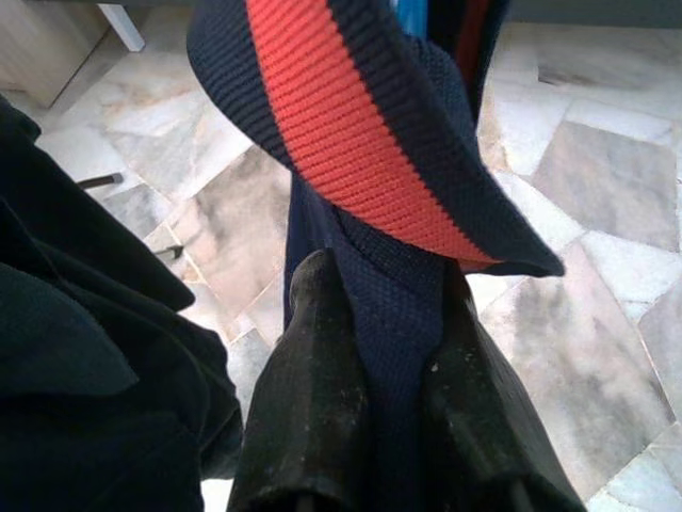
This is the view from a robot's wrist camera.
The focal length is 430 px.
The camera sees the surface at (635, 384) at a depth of 691 mm.
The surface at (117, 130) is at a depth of 1111 mm.
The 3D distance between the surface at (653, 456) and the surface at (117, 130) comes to 1322 mm.
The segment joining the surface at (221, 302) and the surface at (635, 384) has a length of 751 mm.
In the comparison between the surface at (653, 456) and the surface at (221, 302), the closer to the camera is the surface at (653, 456).
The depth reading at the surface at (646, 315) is 736 mm.
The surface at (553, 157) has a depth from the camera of 894 mm.
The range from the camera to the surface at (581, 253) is 799 mm.
